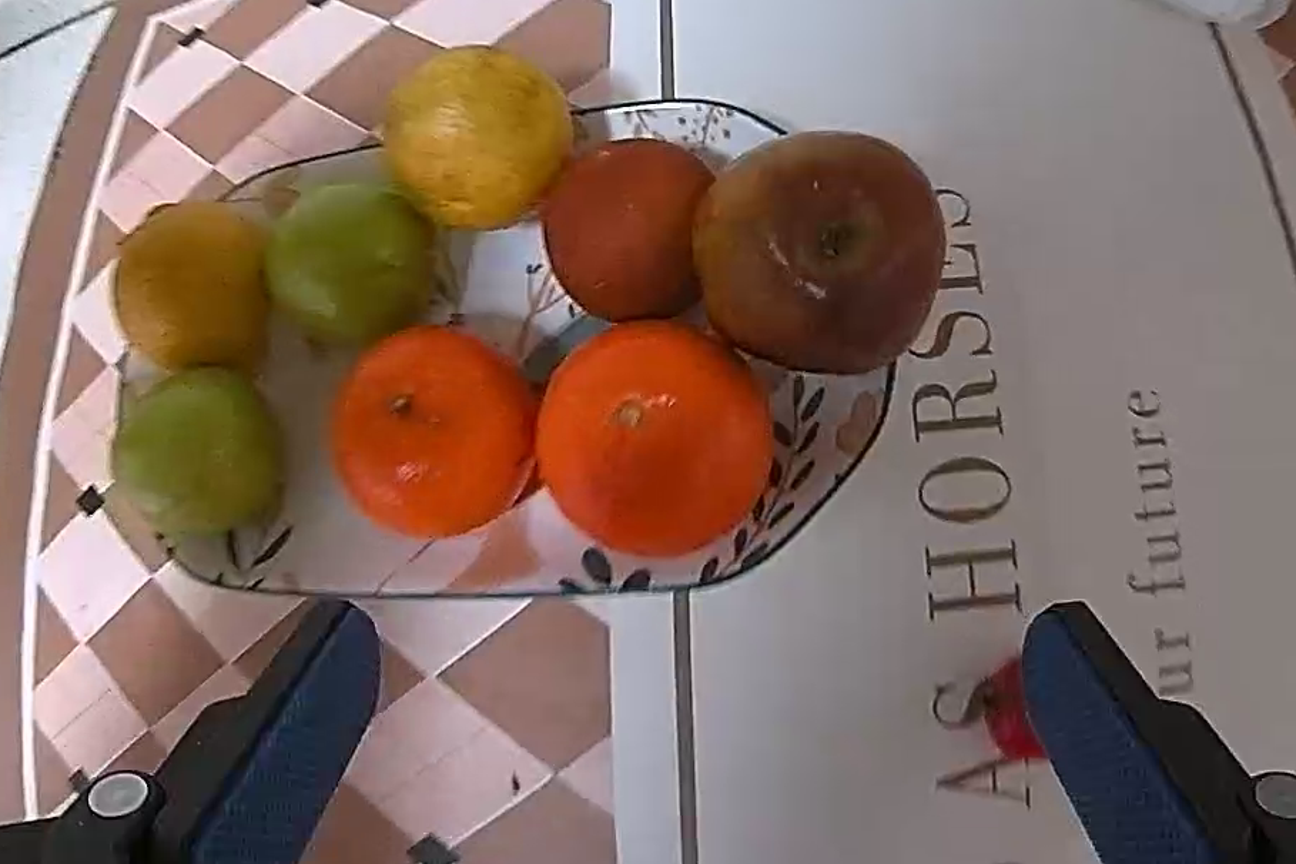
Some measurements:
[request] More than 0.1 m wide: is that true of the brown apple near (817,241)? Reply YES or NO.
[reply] NO
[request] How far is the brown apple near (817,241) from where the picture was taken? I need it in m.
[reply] ~0.20 m
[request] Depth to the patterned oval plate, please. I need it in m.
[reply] ~0.30 m
